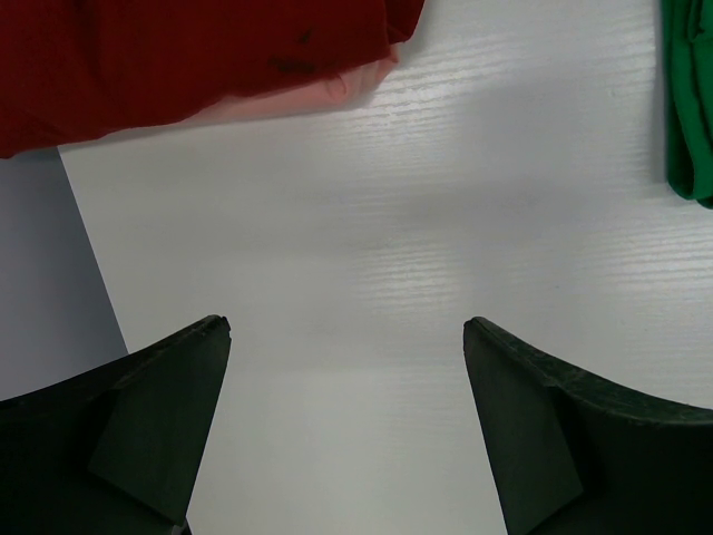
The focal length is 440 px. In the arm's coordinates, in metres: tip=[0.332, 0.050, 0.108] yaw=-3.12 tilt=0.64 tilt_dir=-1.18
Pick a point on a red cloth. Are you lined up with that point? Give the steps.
Red cloth: pixel (93, 69)
Where the gripper would land if it went straight down: (393, 254)
Error right in the image ≈ -0.114 m
Error up in the image ≈ 0.088 m
Image right, in the arm's axes = (cos(yaw), sin(yaw)) = (cos(-3.12), sin(-3.12)) = (-1.000, -0.022)
Image up, in the arm's axes = (-sin(yaw), cos(yaw)) = (0.022, -1.000)
Move = error right × image right + error up × image up = -0.114 × (-1.000, -0.022) + 0.088 × (0.022, -1.000) = (0.116, -0.085) m
Goal = tip + move = (0.332, 0.050) + (0.116, -0.085) = (0.448, -0.035) m
Length of the move = √(0.116² + (-0.085)²) = 0.144 m
Lined up (within 0.02 m)? 0.144 ≥ 0.02, so no
